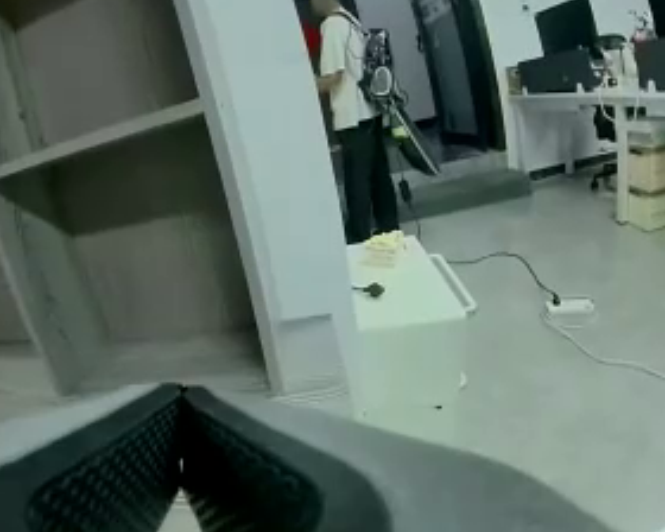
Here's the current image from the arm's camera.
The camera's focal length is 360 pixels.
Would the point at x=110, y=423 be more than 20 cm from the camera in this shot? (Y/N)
N
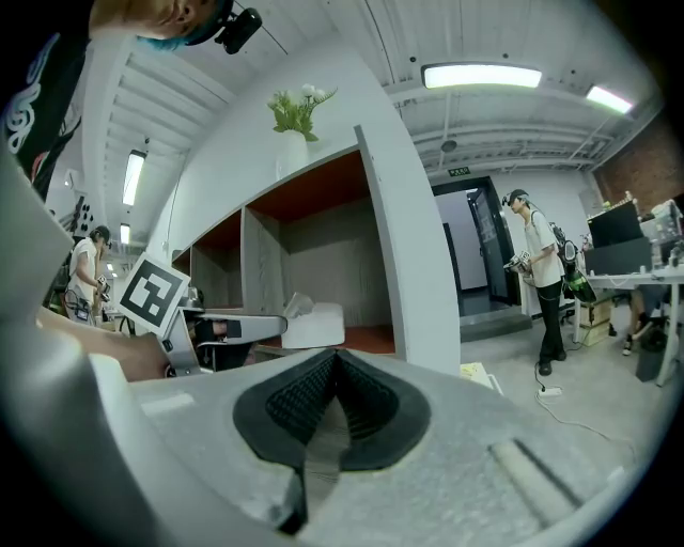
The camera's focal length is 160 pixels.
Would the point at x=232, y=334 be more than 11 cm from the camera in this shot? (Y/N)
Y
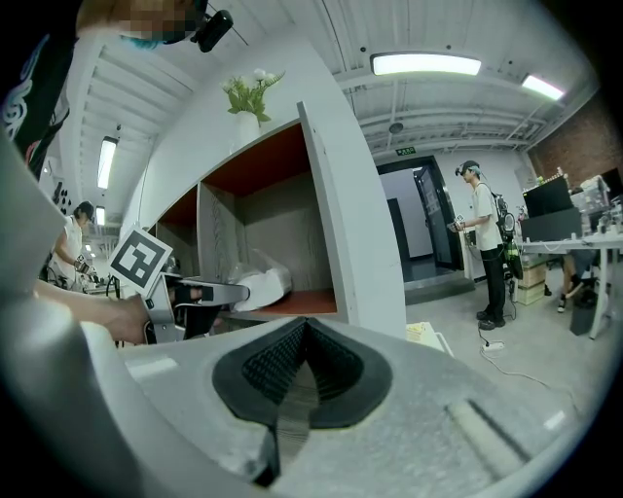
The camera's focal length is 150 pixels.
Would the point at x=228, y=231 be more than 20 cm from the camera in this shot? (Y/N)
Y
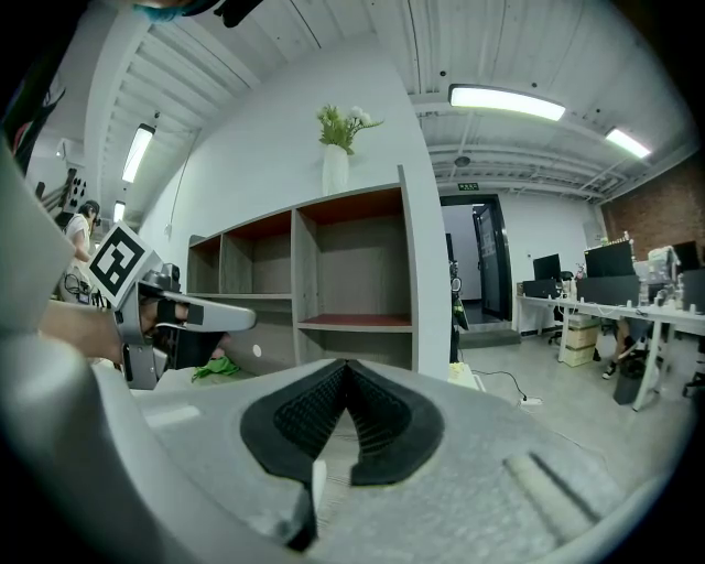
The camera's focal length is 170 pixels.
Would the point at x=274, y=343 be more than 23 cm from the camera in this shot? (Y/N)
Y
